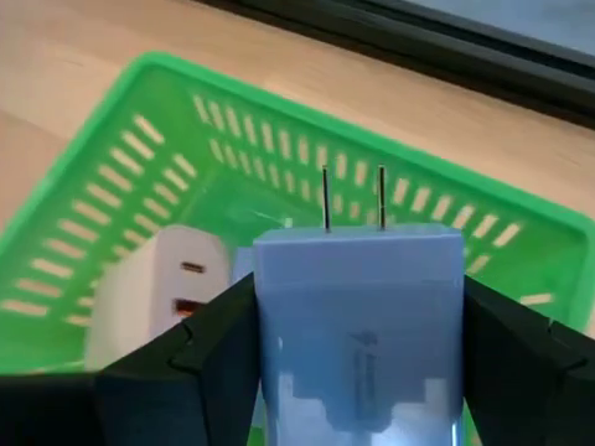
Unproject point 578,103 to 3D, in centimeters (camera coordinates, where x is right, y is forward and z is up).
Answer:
(12.0, 16.4, 5.1)

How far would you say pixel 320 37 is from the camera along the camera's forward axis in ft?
0.651

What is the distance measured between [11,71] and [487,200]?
24.0cm

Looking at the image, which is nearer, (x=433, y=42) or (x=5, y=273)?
(x=5, y=273)

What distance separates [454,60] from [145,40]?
155 mm

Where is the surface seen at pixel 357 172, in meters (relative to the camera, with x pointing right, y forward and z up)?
(0.020, 0.130, 0.016)

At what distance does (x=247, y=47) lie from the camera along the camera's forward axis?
0.204m

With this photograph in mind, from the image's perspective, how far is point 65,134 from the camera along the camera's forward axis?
20.0cm

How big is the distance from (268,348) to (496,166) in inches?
5.22

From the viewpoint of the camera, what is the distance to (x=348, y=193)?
14.5 centimetres

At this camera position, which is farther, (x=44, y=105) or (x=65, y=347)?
(x=44, y=105)

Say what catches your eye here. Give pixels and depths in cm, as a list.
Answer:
- white block (167, 297): 11.0 cm
- pale lavender plug block (360, 311): 8.3 cm

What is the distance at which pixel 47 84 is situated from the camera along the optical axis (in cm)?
21.1

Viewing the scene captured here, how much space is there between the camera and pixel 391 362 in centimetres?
8.2

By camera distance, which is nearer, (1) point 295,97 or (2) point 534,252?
(2) point 534,252

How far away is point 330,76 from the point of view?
192 millimetres

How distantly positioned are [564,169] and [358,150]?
104mm

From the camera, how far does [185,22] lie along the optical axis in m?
0.214
